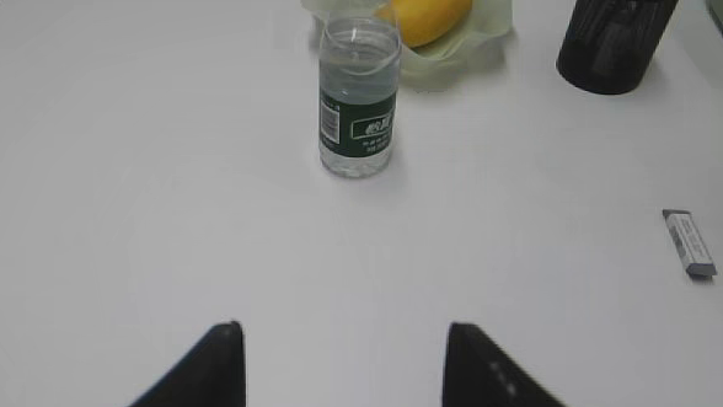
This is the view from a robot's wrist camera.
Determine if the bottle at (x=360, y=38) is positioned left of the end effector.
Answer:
No
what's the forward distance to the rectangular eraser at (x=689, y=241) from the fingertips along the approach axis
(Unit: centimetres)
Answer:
About 29.6 cm
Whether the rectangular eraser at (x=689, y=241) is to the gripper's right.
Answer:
Yes
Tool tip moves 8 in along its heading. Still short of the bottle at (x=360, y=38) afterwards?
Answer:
Yes
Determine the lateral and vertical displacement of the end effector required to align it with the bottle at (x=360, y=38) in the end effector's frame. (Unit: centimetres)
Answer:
Right by 1.6 cm and up by 3.4 cm
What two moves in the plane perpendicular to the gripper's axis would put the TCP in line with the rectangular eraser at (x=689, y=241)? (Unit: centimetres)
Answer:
Right by 25.0 cm and down by 10.4 cm
